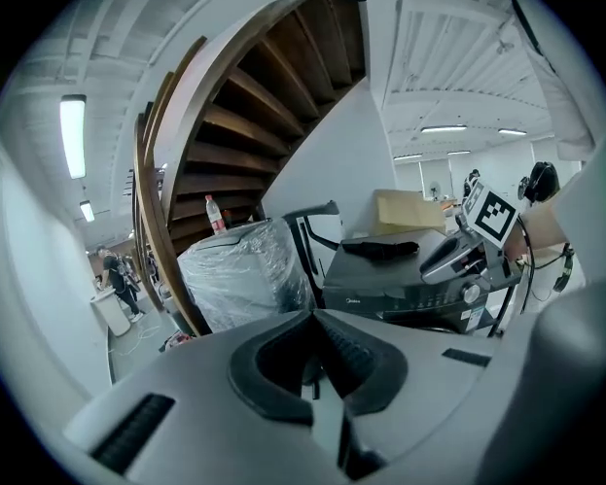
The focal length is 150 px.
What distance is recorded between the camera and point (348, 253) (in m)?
0.723

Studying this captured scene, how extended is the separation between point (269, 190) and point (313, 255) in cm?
114.1

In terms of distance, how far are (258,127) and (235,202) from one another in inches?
35.03

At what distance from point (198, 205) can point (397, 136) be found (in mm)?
4174

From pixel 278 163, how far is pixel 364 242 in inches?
60.06

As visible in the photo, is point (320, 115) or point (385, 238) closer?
point (385, 238)

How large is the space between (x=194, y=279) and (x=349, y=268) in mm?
804

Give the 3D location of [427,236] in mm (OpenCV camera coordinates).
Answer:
(637, -28, 615)

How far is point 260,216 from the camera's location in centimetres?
211.9

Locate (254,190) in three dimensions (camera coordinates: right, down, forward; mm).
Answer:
(-657, -693, 1865)

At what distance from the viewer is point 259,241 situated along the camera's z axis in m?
0.655

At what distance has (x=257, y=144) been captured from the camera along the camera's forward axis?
113.6cm

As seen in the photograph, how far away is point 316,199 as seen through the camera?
177.1cm

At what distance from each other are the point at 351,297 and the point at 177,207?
55.70 inches

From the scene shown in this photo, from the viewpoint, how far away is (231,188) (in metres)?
1.326

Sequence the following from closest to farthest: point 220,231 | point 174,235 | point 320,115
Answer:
point 220,231 < point 174,235 < point 320,115

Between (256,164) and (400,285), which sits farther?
(256,164)

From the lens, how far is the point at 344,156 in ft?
4.874

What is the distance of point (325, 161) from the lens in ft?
5.145

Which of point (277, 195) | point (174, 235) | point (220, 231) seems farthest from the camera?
point (277, 195)

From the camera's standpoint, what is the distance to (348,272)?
1.769 ft

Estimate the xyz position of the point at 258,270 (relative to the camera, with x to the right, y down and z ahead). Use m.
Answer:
(-0.205, 0.130, 0.652)

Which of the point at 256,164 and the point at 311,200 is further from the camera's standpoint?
the point at 311,200
